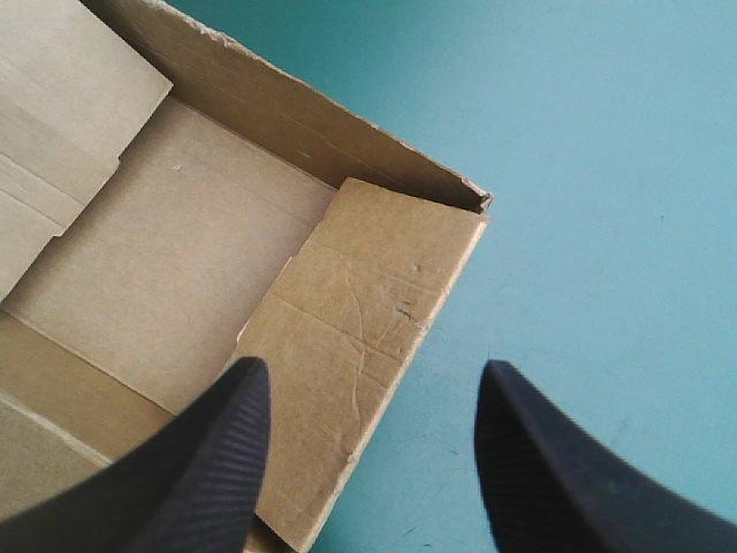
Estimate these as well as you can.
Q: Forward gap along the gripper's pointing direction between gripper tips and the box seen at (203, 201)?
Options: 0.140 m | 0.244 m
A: 0.244 m
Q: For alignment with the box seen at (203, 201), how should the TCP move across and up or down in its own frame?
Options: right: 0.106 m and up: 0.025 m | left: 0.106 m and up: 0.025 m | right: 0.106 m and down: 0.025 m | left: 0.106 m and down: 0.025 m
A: left: 0.106 m and down: 0.025 m
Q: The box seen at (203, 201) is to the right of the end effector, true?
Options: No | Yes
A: No
